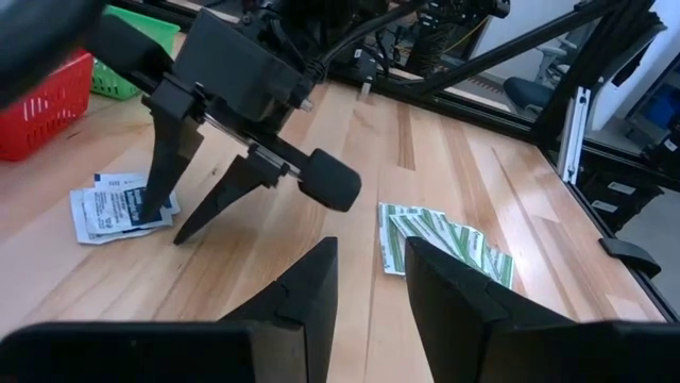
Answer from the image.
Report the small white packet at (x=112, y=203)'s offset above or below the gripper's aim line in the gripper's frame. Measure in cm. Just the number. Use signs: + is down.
3.0
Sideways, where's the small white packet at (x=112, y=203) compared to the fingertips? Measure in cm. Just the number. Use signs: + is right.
-16.9
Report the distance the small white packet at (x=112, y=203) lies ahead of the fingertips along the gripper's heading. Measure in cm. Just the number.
12.1
